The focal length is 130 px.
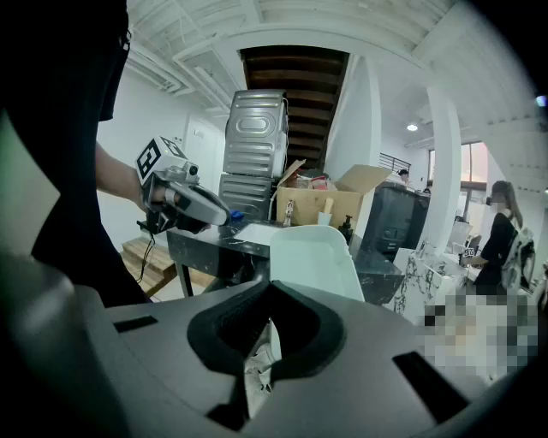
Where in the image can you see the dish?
[312,257]

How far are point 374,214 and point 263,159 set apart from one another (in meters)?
1.157

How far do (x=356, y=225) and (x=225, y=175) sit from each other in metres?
1.249

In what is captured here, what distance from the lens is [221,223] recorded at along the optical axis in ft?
0.632

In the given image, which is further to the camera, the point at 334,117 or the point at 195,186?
the point at 334,117

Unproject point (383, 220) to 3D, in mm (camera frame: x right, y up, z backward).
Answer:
(1059, -28, -1040)

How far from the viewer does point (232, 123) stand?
3.253ft

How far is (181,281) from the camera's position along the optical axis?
539mm

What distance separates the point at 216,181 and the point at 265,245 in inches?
122.87

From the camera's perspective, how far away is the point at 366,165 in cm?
90.4

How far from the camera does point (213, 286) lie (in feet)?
2.658

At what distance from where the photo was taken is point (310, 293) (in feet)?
0.258

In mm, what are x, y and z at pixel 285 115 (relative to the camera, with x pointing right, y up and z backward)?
(116, 1023, -1106)

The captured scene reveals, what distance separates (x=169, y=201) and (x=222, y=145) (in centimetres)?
348.2

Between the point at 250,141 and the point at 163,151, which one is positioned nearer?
the point at 163,151

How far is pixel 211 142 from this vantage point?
2.647 metres

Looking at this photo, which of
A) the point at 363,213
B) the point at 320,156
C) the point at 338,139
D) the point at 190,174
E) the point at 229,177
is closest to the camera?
the point at 190,174

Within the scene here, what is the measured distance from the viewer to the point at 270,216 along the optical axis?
1142mm
